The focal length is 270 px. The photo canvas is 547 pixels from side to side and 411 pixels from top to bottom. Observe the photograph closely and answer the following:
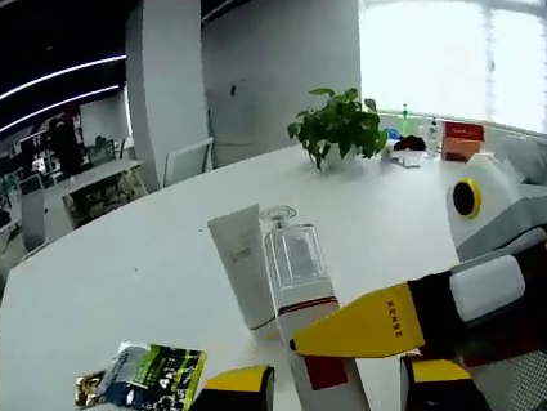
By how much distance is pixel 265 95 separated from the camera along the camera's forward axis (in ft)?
10.36

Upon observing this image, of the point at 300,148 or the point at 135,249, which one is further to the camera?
the point at 300,148

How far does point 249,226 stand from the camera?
0.967 feet

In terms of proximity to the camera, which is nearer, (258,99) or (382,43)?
(382,43)

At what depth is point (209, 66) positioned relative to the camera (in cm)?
367.9

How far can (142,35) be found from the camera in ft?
7.24

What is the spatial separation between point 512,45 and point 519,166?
8.026ft

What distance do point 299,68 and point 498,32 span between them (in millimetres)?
2054

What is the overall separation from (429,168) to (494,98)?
4.718 feet

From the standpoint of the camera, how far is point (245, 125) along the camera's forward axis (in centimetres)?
354.1

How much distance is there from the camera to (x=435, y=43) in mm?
1754

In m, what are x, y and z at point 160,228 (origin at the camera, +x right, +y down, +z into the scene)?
(-0.341, 0.060, 0.762)

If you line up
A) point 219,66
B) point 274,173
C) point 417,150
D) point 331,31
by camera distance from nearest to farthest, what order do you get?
point 274,173 → point 417,150 → point 331,31 → point 219,66

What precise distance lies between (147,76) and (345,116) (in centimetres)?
238.9

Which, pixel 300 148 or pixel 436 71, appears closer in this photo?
pixel 300 148

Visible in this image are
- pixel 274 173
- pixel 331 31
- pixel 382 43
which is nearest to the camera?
pixel 274 173

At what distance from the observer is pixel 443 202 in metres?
0.68

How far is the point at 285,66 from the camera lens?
284.2cm

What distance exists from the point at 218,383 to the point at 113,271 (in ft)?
2.04

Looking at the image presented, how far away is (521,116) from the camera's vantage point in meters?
1.43

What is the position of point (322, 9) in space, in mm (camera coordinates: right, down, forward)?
(386, -2081, 2301)

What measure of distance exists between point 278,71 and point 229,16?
4.458 ft

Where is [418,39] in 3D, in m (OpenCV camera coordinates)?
(1.183, -1.538, 1.842)
